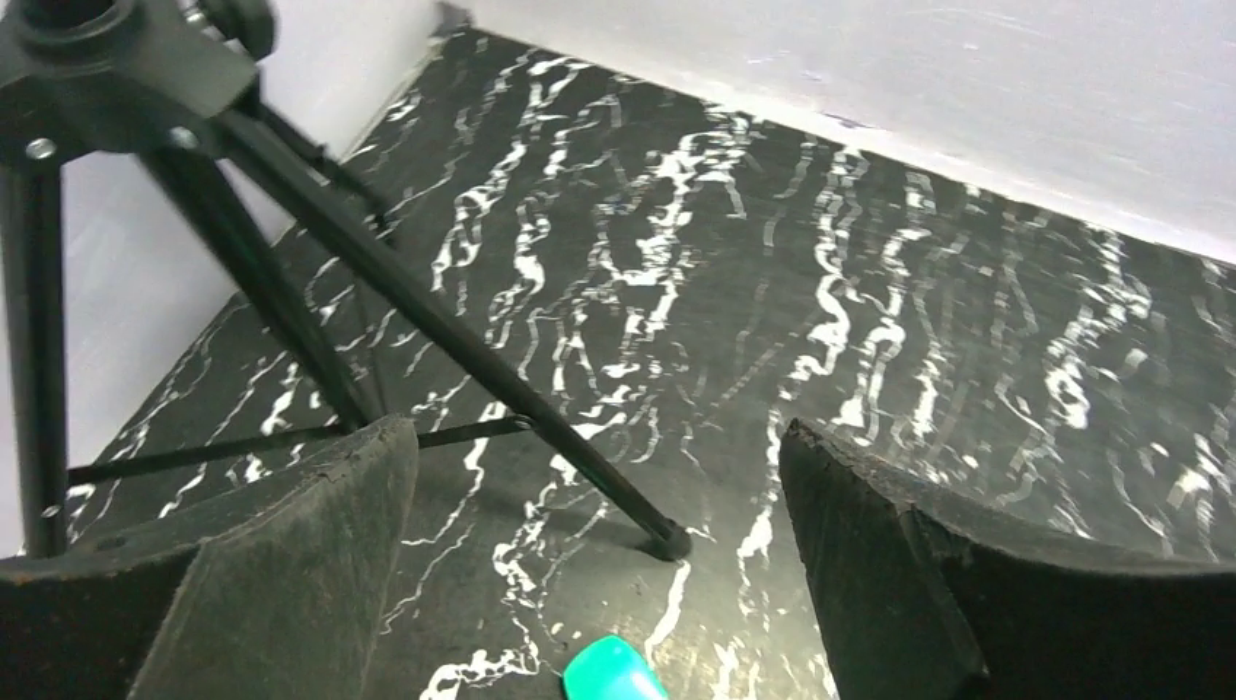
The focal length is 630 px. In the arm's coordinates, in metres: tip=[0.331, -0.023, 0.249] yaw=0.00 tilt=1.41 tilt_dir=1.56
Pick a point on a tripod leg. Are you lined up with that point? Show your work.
Tripod leg: at (260, 153)
Spot straight below the gripper: (567, 601)
Error right in the picture: about -0.090 m
Error up in the picture: about 0.067 m
Picture right, in the arm's axes = (cos(yaw), sin(yaw)) = (cos(0.00), sin(0.00)) = (1.000, 0.000)
Picture up, in the arm's axes = (-sin(yaw), cos(yaw)) = (0.000, 1.000)
Move = error right * picture right + error up * picture up = -0.090 * (1.000, 0.000) + 0.067 * (0.000, 1.000) = (-0.090, 0.067) m
Goal = tip + move = (0.331, -0.023) + (-0.090, 0.067) = (0.241, 0.044) m
Distance to move = sqrt((-0.090)^2 + 0.067^2) = 0.112 m
Lined up (within 0.02 m)? 0.112 >= 0.02, so no
